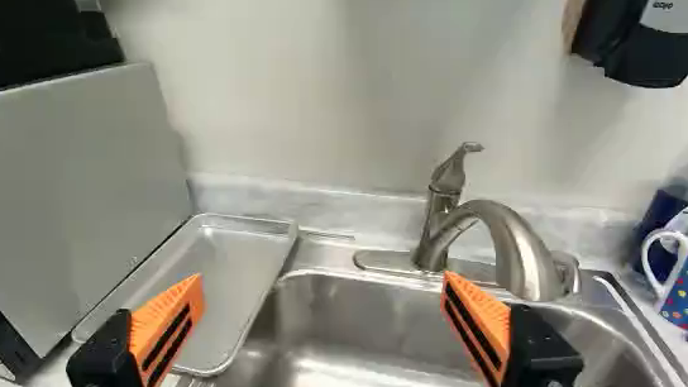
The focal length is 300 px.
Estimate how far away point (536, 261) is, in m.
0.269
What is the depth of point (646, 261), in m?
0.449
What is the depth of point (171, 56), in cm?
54.1
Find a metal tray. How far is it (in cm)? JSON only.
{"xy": [239, 253], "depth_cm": 57.8}
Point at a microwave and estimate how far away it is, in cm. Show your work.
Pixel: (46, 186)
Endpoints: (9, 88), (63, 338)
Size in pixels = sqrt((63 - 9)**2 + (338 - 88)**2) = 256 px
Actual size ~ 30.4 cm
Distance from the camera = focal length * actual size / size in pixels = 300 * 30.4 / 256 = 35.6 cm
